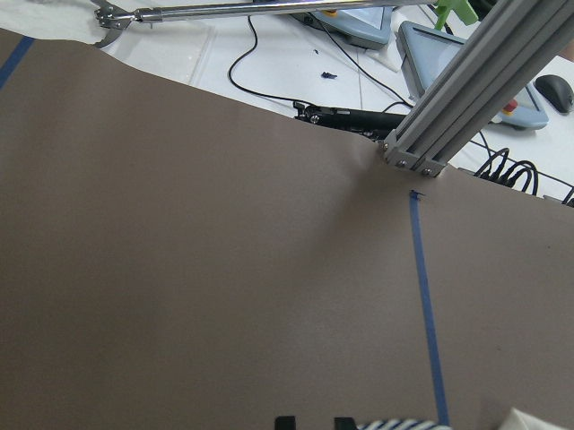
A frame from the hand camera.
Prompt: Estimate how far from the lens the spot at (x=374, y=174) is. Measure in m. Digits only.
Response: 0.446

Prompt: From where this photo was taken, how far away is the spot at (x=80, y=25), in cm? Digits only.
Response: 55.1

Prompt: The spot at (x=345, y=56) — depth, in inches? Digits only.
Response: 29.4

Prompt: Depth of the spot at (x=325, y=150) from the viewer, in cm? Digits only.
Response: 43.9

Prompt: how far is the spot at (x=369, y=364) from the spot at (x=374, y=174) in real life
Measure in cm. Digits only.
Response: 20.3

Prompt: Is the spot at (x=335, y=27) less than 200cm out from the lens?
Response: Yes.

